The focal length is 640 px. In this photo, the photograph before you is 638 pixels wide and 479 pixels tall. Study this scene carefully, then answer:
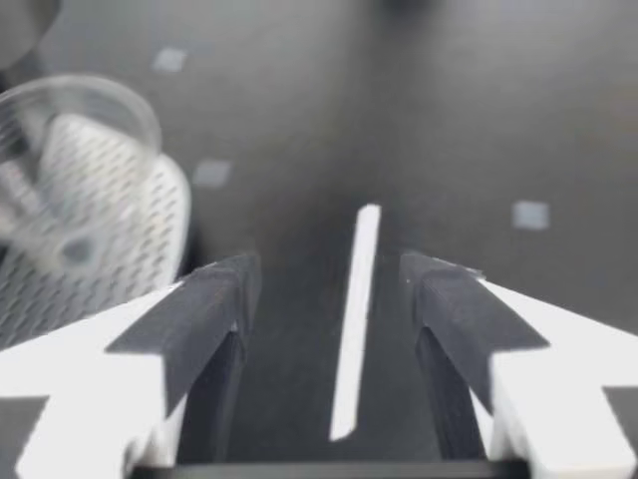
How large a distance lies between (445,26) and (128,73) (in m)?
0.243

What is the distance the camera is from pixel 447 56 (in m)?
0.482

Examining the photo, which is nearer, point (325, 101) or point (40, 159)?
point (40, 159)

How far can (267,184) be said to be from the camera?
1.373ft

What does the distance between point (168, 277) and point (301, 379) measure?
0.092 m

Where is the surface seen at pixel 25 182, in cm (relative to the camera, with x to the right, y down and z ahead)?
(-18.0, -3.1, 36.4)

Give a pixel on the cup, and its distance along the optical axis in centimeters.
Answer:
[70, 170], 37.1 centimeters

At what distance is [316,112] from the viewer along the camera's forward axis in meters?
0.450

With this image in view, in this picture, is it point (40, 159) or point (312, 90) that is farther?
point (312, 90)

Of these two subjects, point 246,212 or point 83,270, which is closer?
point 83,270

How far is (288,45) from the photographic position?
1.570 ft

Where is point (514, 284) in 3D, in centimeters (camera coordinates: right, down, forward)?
(10.9, 3.0, 39.3)

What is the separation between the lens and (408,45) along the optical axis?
48.6cm

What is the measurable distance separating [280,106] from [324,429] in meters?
0.226

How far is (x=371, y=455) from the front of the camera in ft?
1.106

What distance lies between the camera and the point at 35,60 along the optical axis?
363 millimetres

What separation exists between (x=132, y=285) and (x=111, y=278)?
0.012 meters

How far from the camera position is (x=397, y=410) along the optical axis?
35.0 centimetres
